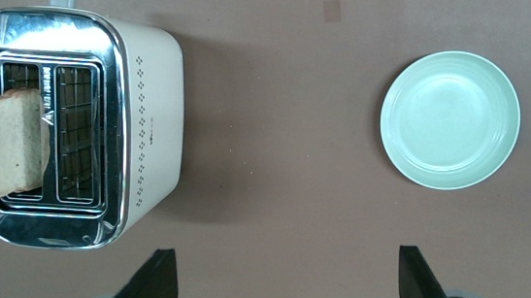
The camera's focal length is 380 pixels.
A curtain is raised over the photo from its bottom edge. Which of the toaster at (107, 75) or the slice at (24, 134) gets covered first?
The slice.
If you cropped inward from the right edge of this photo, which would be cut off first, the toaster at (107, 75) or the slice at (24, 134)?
The toaster.
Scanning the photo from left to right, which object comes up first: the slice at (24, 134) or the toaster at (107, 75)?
The slice.
